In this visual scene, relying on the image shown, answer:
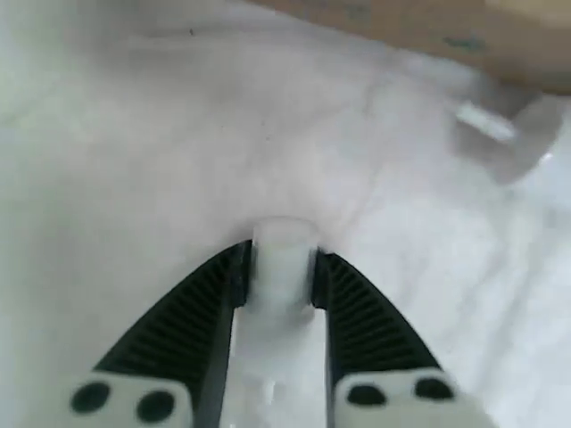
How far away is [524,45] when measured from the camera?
0.12 metres

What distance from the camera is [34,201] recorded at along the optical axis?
13.5 cm

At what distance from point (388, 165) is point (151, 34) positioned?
0.281 ft

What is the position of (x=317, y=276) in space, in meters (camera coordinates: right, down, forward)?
(0.007, 0.020, 0.128)

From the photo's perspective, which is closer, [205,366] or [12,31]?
[205,366]

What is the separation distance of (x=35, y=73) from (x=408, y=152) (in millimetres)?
122

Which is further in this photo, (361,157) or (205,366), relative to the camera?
(361,157)

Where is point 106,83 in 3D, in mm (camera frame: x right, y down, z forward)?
(-59, -41, 127)

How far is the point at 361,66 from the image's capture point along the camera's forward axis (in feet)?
0.42

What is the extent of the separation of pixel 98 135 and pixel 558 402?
182 millimetres

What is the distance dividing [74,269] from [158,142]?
0.05 m

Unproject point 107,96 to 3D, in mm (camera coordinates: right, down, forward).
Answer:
(-59, -37, 127)

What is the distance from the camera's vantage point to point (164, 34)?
12.4 cm

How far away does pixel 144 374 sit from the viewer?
3.24 inches

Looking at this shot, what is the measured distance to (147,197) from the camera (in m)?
0.13

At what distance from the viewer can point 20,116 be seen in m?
0.13

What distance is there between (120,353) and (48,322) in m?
0.07

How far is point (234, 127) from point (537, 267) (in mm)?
113

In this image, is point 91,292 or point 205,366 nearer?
point 205,366

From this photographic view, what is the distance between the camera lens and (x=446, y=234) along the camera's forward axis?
138 millimetres

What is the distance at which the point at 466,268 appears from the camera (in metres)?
0.14
